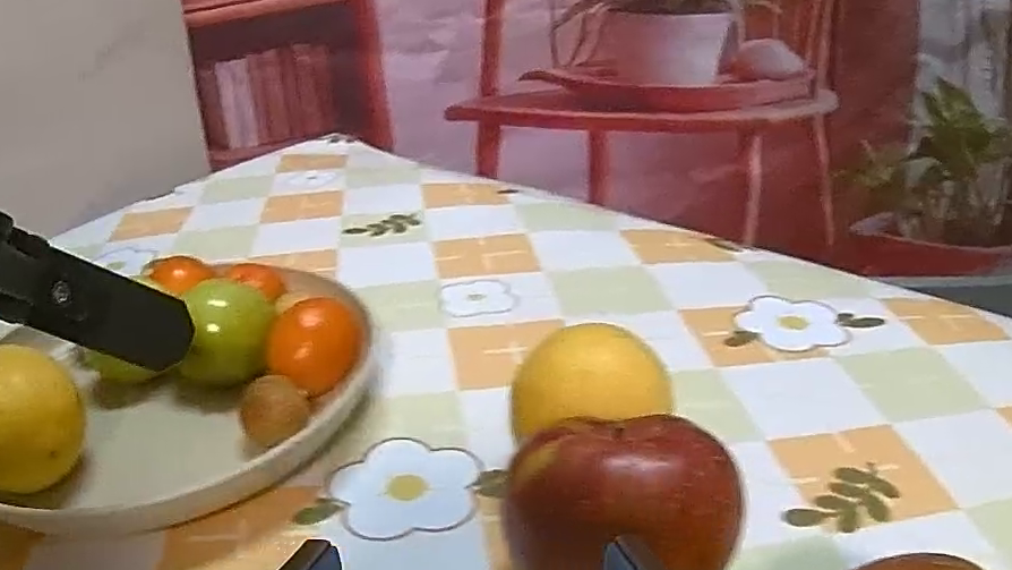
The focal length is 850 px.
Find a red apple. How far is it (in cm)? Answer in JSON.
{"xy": [583, 483], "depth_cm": 20.6}
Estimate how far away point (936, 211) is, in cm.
97.9
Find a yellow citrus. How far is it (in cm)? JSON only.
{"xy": [11, 416], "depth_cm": 27.1}
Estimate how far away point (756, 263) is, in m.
0.441
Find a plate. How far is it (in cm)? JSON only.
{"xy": [169, 457], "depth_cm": 31.1}
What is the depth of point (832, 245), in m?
0.999
